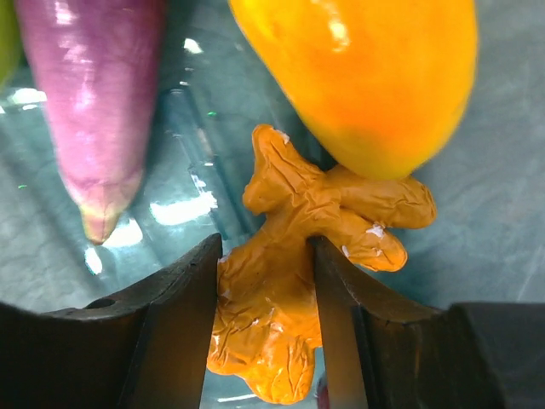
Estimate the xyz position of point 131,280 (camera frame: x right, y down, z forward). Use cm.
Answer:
(-8.2, 4.3, 18.5)

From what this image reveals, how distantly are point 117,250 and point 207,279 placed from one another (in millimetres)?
86

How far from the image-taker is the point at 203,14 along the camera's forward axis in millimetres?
135

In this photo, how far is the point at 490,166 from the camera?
0.533 ft

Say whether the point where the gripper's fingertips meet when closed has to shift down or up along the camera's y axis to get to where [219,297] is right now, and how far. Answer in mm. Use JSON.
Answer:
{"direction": "down", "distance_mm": 20}

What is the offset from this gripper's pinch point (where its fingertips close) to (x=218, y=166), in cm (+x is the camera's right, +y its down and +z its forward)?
(-2.4, -3.6, 1.0)

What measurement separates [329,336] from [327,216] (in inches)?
1.97

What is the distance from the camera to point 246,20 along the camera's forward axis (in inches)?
3.86

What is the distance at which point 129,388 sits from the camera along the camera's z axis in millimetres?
64

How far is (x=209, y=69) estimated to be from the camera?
5.62 inches

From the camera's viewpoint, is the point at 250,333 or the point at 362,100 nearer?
the point at 362,100

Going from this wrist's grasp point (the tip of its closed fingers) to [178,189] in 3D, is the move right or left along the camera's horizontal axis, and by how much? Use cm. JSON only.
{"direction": "left", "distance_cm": 4.4}

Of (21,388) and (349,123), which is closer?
(21,388)

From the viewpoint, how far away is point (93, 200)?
130 mm

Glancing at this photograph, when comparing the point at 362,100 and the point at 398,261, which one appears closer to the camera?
the point at 362,100

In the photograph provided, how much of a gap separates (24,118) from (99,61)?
0.07 meters

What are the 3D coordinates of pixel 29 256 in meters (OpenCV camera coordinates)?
(-0.135, 0.029, 0.178)

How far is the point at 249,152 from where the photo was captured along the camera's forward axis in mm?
157

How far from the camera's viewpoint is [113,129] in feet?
0.38

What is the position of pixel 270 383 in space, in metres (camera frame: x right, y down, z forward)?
(-0.004, 0.084, 0.154)

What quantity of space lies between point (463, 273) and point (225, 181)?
142 mm

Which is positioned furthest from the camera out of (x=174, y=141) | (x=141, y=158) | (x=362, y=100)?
(x=174, y=141)

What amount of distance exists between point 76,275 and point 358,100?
0.572 feet

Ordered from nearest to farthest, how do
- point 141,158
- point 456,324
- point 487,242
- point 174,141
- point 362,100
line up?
point 456,324 < point 362,100 < point 141,158 < point 174,141 < point 487,242

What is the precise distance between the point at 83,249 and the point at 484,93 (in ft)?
0.70

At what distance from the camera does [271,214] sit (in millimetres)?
137

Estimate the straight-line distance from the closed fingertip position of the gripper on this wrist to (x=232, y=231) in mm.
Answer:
31
